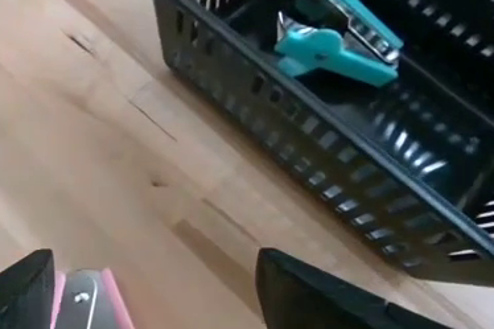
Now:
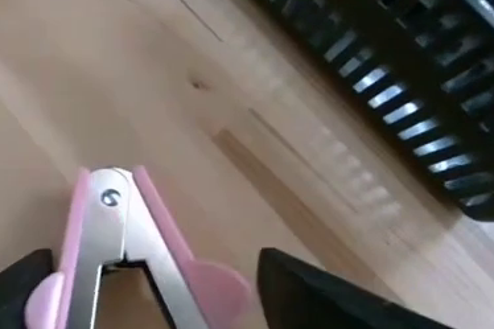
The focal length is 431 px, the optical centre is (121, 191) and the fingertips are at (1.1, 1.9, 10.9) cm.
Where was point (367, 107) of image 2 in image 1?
[309, 184]
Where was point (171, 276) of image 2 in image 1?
out of view
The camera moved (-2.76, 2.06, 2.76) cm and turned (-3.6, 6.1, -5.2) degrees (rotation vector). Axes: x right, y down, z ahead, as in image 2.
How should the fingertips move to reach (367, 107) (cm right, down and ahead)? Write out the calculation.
Same point in image 1: (309, 184)
Lens distortion: small
Without the rotation = (309, 184) rotated by (3.6, -6.1, 5.2) degrees = (258, 172)
Disparity in x = 258 - 367 = -109 px
Pixels from centre = 258 - 121 = 137 px
Depth = (focal length * move right - pixels from centre * move ahead) / disparity = (431 * (-2.76) - 137 * 2.76) / (-109) = (-1189.56 - 378.12) / (-109) = -1567.68 / (-109) = 14.4 cm
Right of the camera = (x - centre x) * depth / focal length = (367 - 121) * 14.4 / 431 = 8.2 cm
Down from the camera = (y - centre y) * depth / focal length = (107 - 191) * 14.4 / 431 = -2.8 cm
Offset = (right, down, depth) - fingertips = (8.2, -2.8, 14.4) - (1.1, 1.9, 10.9) = (7.1, -4.7, 3.5) cm
Between the fingers? no
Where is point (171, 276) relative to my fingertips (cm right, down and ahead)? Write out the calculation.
Same point in image 1: out of view, so can't triangulate
Depth: about 9.0 cm
Right of the camera = (x - centre x) * depth / focal length = (171 - 121) * 9.0 / 431 = 1.0 cm
Down from the camera = (y - centre y) * depth / focal length = (276 - 191) * 9.0 / 431 = 1.8 cm
Offset = (right, down, depth) - fingertips = (1.0, 1.8, 9.0) - (1.1, 1.9, 10.9) = (-0.1, -0.1, -1.9) cm
Between the fingers? yes
